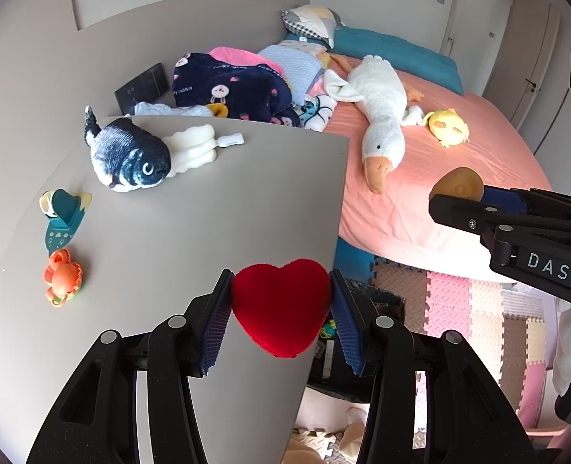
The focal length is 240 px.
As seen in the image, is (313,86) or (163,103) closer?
(163,103)

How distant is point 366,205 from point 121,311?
74.3cm

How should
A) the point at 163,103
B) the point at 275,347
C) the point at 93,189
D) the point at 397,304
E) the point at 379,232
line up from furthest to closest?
1. the point at 379,232
2. the point at 397,304
3. the point at 163,103
4. the point at 93,189
5. the point at 275,347

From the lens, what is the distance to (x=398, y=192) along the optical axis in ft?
2.285

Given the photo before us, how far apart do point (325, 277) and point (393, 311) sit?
792 mm

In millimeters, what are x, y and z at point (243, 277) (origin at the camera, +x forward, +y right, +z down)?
(106, -19, 21)

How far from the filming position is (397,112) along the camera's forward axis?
748 mm

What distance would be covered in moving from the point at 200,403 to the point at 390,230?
0.830 meters

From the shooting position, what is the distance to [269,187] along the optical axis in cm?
25.4

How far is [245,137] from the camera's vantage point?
30.2 cm

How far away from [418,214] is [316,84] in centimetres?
60.8

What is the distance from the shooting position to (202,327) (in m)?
0.076

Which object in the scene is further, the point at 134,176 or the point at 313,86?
the point at 313,86

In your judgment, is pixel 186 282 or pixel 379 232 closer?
pixel 186 282

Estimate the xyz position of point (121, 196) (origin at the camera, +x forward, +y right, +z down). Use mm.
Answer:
(244, -203, -42)

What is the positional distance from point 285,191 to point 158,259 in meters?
0.148

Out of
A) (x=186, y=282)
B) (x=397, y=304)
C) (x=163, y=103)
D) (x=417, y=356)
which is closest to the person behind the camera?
(x=417, y=356)

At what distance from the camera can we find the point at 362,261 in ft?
3.371

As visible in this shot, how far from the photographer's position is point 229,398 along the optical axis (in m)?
0.145

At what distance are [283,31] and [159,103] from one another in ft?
4.401

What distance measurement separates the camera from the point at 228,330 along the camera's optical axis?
0.175m

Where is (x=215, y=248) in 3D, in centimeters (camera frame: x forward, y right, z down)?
(21.4, -6.5, 1.5)

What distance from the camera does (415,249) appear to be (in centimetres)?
87.4
